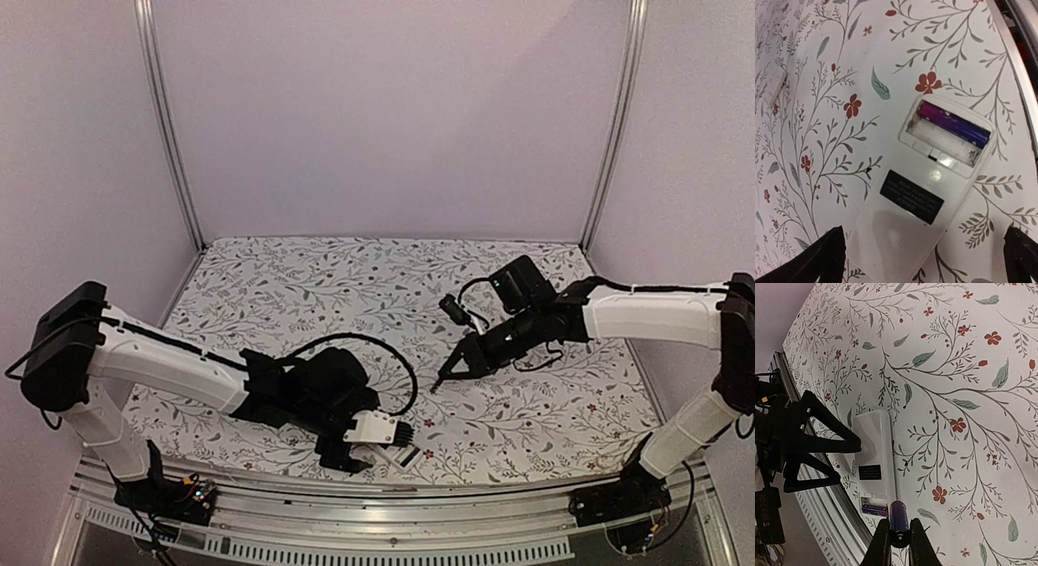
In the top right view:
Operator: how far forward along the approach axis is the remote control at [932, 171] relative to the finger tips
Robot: 3.0cm.
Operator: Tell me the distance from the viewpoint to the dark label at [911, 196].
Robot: 11.2cm.
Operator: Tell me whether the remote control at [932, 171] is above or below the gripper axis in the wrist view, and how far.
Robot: 2.3cm up.
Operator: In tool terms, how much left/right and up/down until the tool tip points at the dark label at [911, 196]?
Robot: 0.8cm to the left; 0.9cm up.
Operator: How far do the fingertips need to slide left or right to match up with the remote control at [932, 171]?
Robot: 0.4cm to the right.
